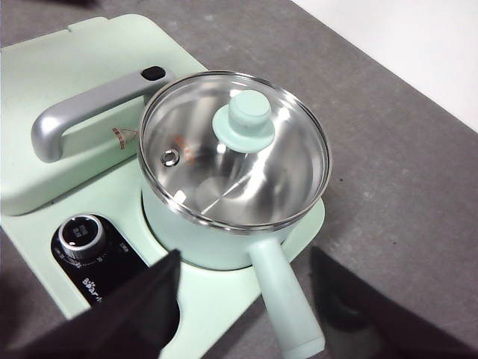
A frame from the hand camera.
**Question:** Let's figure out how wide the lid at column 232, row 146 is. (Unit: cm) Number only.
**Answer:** 15.5

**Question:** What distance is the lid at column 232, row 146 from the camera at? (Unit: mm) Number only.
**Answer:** 249

